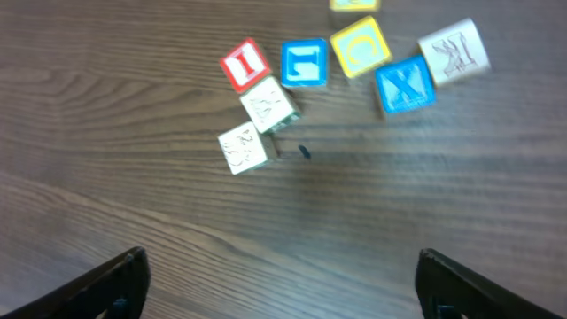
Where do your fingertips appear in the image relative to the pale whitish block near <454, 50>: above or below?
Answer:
below
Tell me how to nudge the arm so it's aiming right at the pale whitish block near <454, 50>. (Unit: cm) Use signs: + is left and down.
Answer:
[-10.1, -5.9]
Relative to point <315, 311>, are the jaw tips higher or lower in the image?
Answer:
higher
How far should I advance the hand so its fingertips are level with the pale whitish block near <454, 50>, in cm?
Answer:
10.8
